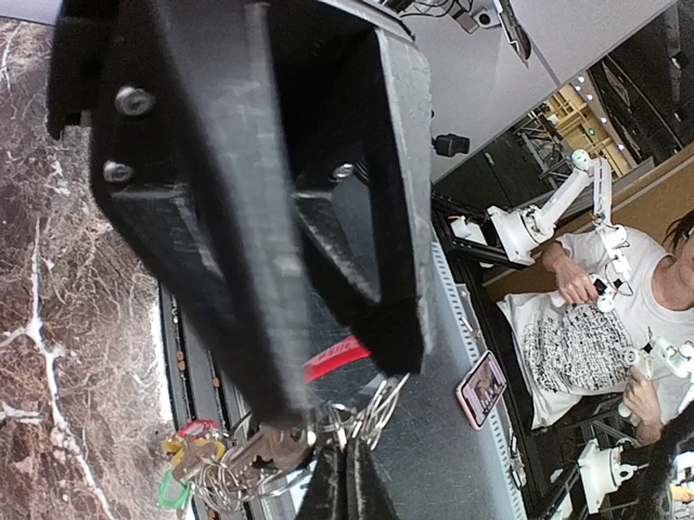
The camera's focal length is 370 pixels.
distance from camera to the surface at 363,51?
7.9 centimeters
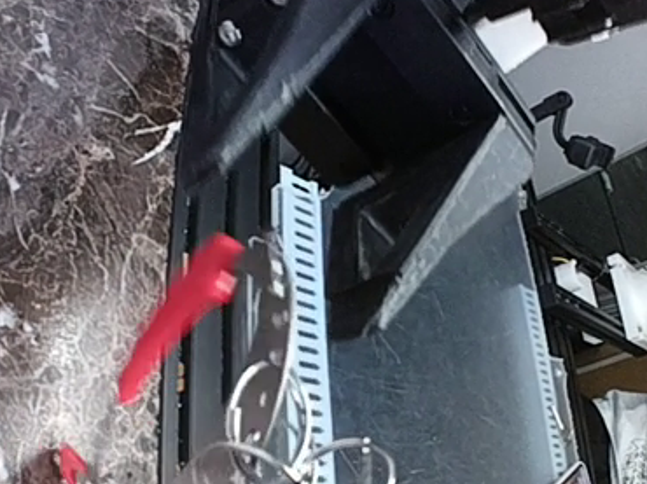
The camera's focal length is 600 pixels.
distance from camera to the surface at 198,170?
11.6 centimeters
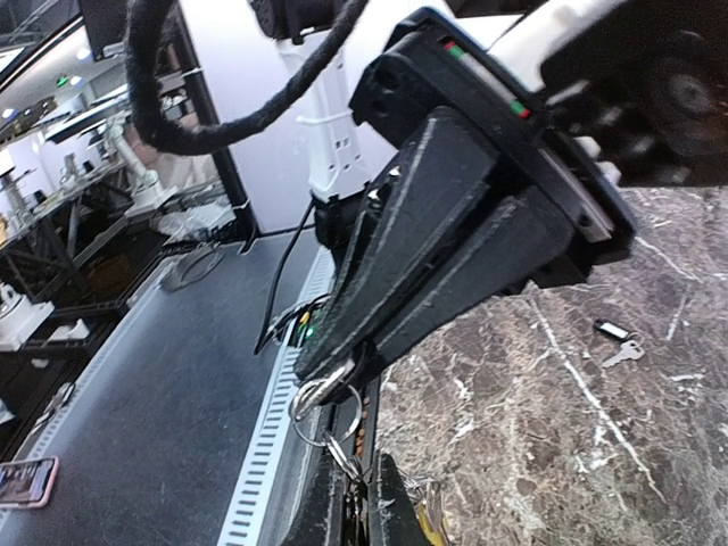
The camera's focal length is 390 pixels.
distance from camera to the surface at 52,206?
257.3 centimeters
